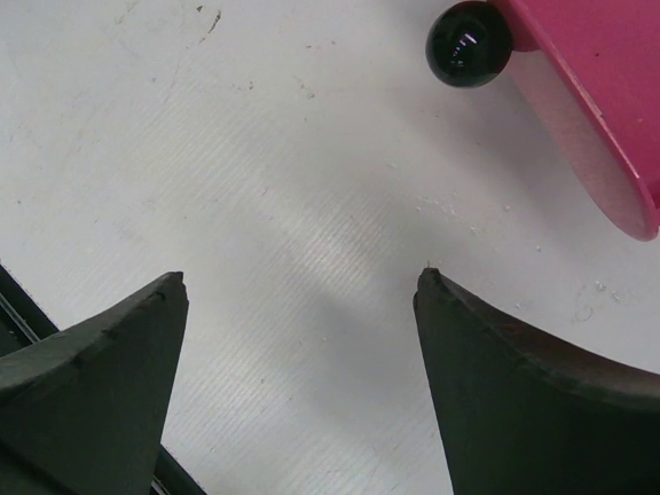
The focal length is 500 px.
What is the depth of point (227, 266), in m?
0.326
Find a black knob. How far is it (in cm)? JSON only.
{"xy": [470, 39], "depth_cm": 17.0}
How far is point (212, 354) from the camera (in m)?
0.322
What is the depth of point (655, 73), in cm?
18.0
